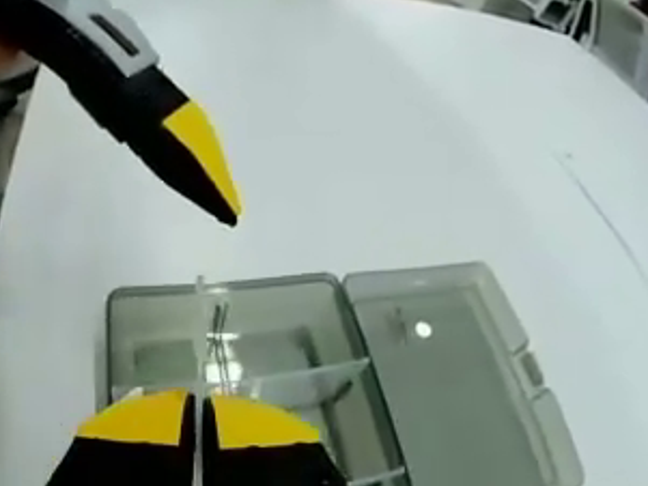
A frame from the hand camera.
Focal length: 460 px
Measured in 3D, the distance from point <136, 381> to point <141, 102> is 5.6 inches.
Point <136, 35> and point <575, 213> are 17.4 inches apart.
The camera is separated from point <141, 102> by 6.0 inches.
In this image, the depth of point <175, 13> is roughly 20.8 inches.
